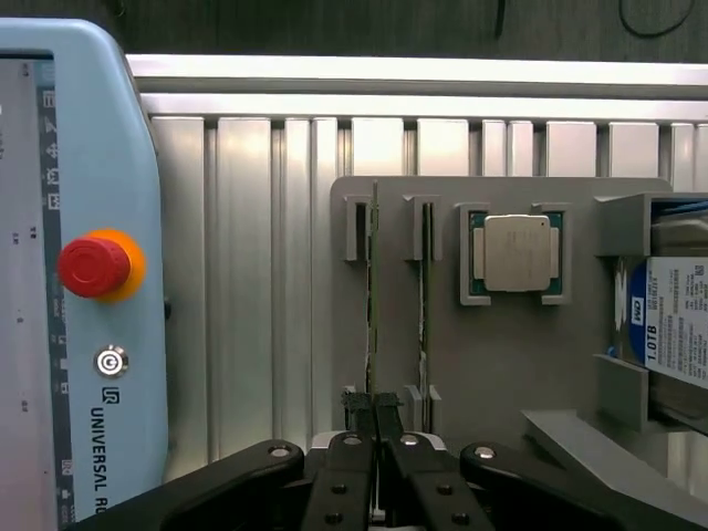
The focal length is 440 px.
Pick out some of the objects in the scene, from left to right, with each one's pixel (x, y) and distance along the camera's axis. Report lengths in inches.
- green circuit board: [425, 266]; 9.3 in
- gray plastic fixture plate: [506, 357]; 10.2 in

